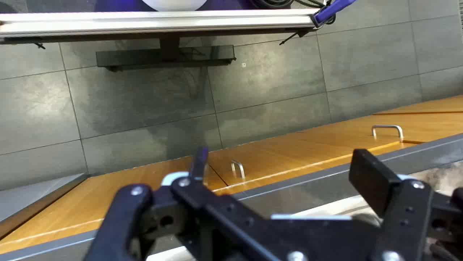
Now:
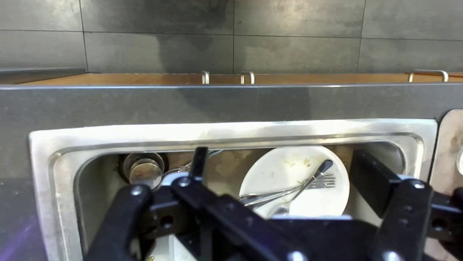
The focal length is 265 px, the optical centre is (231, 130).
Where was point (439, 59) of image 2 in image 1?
[397, 94]
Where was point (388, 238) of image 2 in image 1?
on the gripper
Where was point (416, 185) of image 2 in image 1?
on the gripper
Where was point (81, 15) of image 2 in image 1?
[77, 125]
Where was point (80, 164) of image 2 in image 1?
out of view
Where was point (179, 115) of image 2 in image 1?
hidden
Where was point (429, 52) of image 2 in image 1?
[388, 90]
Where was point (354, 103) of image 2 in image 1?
[327, 190]
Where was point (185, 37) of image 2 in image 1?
[173, 124]
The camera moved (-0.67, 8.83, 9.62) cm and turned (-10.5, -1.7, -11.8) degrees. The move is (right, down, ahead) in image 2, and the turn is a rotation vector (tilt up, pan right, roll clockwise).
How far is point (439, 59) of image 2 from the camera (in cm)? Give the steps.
In image 1: (397, 94)
Lens distortion: small
Corrected for the turn = (397, 94) rotated by (10.5, 1.7, 11.8) degrees = (423, 80)
Parallax in y = 80 − 59 = 21 px
Pixels from centre = 80 − 130 = -50 px
Depth = (focal length × move down − pixels from centre × move ahead) ÷ parallax = (265 × 8.83 − (-50) × 9.62) ÷ 21 = (2339.95 − (-481)) ÷ 21 = 2820.95 ÷ 21 = 134.3 cm
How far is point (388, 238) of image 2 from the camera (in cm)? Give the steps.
In image 1: it moves with the camera, so can't triangulate
Estimated depth ≈ 7.5 cm
